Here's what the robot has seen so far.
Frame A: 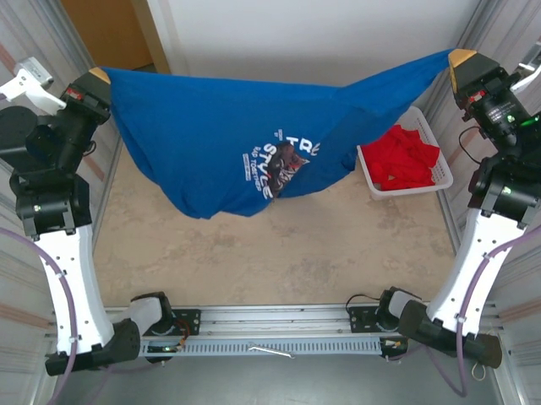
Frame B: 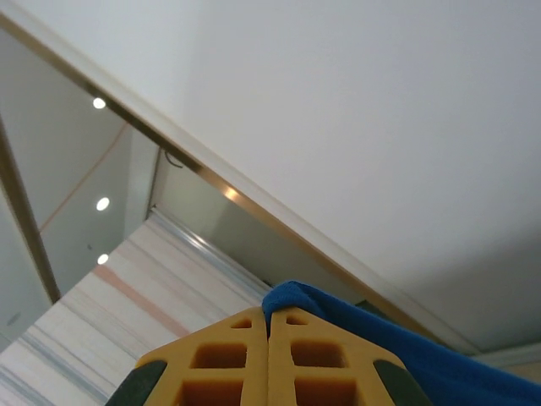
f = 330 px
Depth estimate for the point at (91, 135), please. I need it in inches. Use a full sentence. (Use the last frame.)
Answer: Looking through the camera, the point at (91, 135) is about 92.4in away.
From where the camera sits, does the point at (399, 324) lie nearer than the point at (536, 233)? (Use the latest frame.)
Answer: no
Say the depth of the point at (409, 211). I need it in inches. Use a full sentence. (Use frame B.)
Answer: The point at (409, 211) appears at a camera distance of 28.7in.
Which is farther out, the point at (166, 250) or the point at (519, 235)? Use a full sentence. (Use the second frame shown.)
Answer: Of the point at (166, 250) and the point at (519, 235), the more distant from the viewpoint is the point at (166, 250).
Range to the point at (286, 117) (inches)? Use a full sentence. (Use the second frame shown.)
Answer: The range from the camera to the point at (286, 117) is 28.2in.
